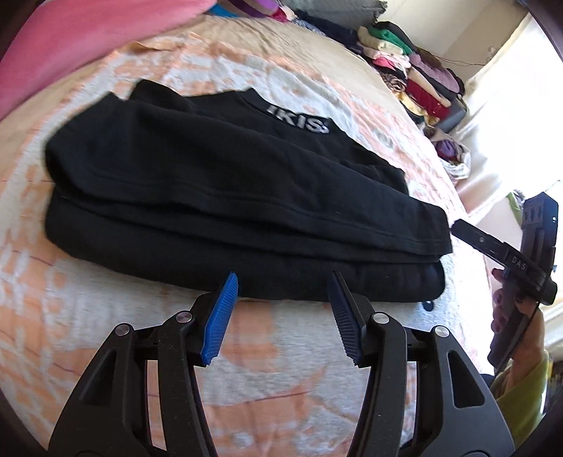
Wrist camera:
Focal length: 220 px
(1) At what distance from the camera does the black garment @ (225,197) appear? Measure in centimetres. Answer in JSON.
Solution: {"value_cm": 14.6}
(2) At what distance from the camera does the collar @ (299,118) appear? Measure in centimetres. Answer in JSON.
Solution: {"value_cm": 25.6}
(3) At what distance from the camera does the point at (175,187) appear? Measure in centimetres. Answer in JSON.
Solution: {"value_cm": 13.6}
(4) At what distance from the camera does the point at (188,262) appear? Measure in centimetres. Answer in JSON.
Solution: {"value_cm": 13.3}
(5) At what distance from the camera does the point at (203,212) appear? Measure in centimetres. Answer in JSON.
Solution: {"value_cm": 14.0}
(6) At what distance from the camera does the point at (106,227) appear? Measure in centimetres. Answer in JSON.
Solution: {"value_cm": 11.2}
